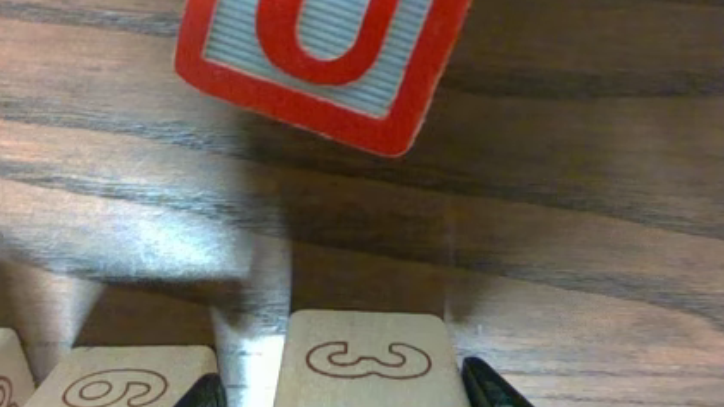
- Could you work out the distance between the spot at (339, 203) and the spot at (150, 327)? Answer in centimeters. Just the number.
= 4.5
- Determine whether the spot at (134, 72) is located at a distance greater than 4 centimeters from the camera. True or false?
= true
- Estimate the camera's range to the spot at (148, 225). Answer in centimeters. Just the number.
= 10.1
- How far is the spot at (668, 194) from me, looking through this camera? Answer in centimeters. Just the number.
= 10.2
- Tell me the distance from the viewpoint to the spot at (150, 327). Answer in centimeters. Just the number.
= 10.7
- From this vantage point, how far off is the spot at (583, 157)? Answer in centimeters. Just the number.
= 10.0
- Along the viewing direction, how far away is the spot at (470, 406)? Answer in centimeters. Just the number.
= 8.6
